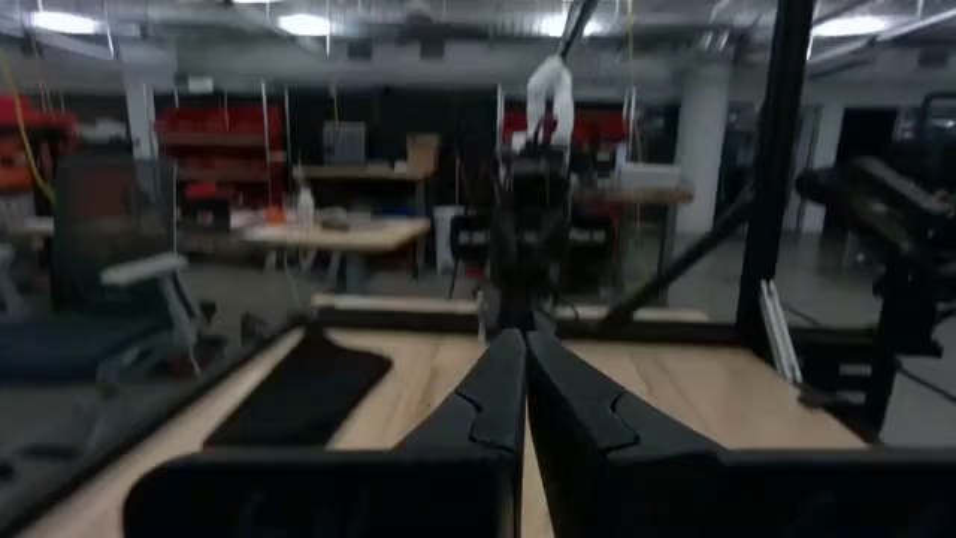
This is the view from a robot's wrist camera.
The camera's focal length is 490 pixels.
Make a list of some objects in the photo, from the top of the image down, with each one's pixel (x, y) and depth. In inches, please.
1. red shelving unit: [241, 147]; 184.2 in
2. cardboard box: [421, 148]; 186.0 in
3. wooden table: [308, 172]; 185.8 in
4. white spray bottle: [305, 209]; 97.1 in
5. wooden table: [380, 235]; 91.8 in
6. black office chair: [124, 308]; 76.8 in
7. wooden table: [731, 396]; 23.3 in
8. black cloth: [308, 396]; 21.1 in

